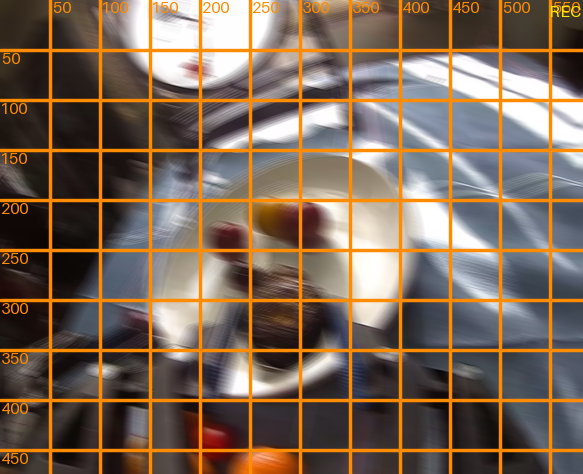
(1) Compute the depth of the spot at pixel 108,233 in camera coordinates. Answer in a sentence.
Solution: It's 198 cm away.
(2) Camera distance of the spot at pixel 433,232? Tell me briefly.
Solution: 20 cm, roughly.
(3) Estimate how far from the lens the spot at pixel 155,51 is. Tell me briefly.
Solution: 35 cm from the camera.
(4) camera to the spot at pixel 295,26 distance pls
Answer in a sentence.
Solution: The spot at pixel 295,26 sits about 82 cm away.
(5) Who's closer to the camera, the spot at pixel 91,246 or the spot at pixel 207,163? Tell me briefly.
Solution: the spot at pixel 207,163
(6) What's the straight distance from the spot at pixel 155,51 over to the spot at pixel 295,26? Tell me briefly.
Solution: approx 74 cm
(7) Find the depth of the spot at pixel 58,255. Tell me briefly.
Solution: Looks like 227 cm.
